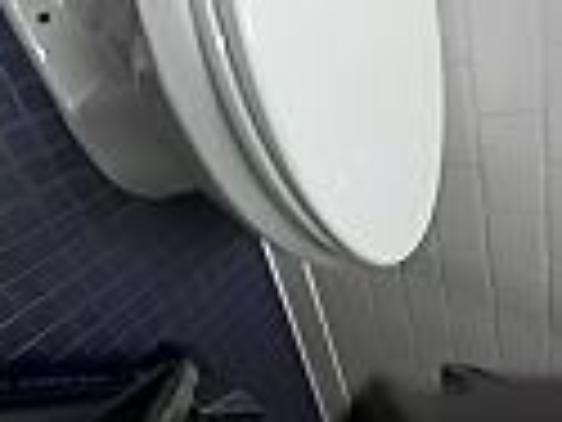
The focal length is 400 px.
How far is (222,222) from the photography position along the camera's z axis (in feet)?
2.863

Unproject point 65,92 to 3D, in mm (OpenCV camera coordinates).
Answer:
(-328, -182, 588)

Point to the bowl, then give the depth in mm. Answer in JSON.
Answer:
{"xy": [119, 118], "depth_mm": 558}

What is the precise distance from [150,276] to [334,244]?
1.497 ft

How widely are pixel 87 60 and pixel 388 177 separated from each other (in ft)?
1.605

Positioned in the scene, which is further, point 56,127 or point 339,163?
point 56,127

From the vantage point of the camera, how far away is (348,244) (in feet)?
1.367

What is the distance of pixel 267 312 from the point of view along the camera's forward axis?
0.999 meters

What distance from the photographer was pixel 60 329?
61.8 cm

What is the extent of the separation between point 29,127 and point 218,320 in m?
0.534

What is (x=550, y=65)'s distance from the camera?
50.8cm

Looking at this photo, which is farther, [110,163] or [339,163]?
[110,163]

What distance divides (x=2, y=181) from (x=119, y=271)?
0.785ft

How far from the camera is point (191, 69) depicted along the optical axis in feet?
1.050

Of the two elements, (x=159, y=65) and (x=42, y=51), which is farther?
(x=42, y=51)

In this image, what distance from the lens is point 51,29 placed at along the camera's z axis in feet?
1.874

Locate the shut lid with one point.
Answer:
(343, 109)

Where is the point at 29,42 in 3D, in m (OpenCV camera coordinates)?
(-0.363, -0.244, 0.554)

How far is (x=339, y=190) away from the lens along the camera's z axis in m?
0.397
